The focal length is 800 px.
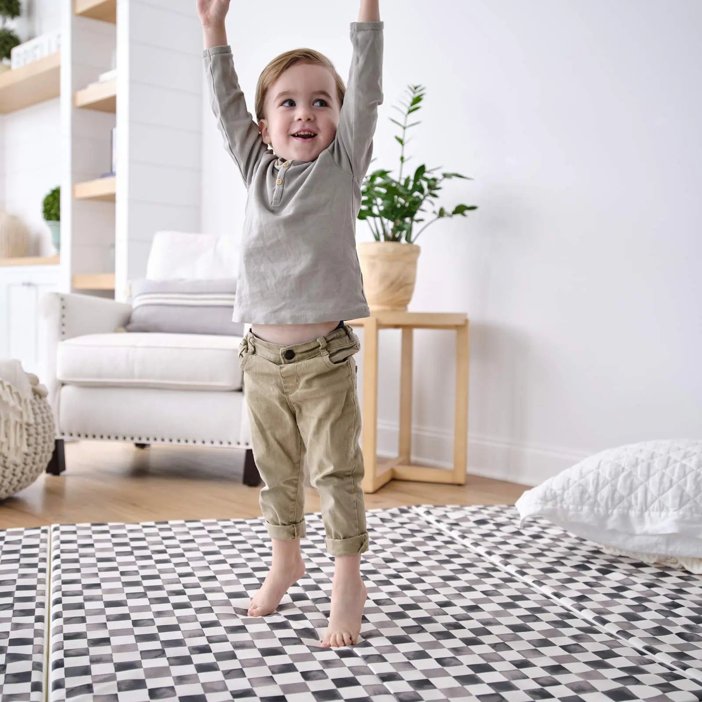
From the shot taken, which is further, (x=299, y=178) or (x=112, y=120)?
(x=112, y=120)

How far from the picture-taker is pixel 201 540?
5.42 feet

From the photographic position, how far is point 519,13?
240 cm

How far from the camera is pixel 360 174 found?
3.90 feet

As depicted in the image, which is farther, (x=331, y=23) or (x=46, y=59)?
(x=46, y=59)

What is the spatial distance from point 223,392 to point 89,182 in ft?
5.98

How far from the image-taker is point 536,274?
2387 mm

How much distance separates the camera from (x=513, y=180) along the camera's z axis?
7.96 feet

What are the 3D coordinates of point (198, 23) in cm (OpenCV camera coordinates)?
(-71, -151, 370)

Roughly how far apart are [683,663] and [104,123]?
3489 millimetres

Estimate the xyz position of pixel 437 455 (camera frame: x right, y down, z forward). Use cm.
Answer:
(29, 35, 267)

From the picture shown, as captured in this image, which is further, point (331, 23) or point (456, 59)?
point (331, 23)

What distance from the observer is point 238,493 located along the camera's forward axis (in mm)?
2170

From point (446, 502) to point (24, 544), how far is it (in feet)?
3.46

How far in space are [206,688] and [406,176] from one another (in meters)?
1.89

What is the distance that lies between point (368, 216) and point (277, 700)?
200cm

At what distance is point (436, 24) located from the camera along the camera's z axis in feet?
8.71

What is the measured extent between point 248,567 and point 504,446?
47.4 inches

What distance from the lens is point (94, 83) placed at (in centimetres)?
374

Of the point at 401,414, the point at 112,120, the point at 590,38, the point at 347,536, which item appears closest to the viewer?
the point at 347,536

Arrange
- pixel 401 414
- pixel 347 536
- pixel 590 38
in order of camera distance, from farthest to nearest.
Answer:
pixel 401 414
pixel 590 38
pixel 347 536

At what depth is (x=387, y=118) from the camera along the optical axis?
9.28 ft

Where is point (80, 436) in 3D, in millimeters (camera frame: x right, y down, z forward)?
(-796, 251, 2355)
